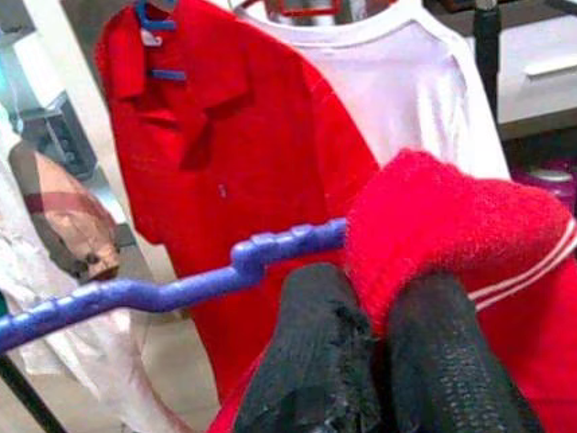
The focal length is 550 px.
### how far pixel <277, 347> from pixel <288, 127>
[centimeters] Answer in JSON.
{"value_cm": 45}

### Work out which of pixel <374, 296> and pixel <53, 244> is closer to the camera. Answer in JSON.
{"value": "pixel <374, 296>"}

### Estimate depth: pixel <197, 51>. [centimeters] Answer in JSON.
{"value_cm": 52}

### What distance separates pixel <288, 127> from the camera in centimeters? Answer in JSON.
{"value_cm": 50}

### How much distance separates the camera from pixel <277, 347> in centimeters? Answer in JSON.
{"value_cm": 7}

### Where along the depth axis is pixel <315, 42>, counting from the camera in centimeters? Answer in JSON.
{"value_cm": 56}

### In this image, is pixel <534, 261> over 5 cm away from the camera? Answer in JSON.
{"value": true}

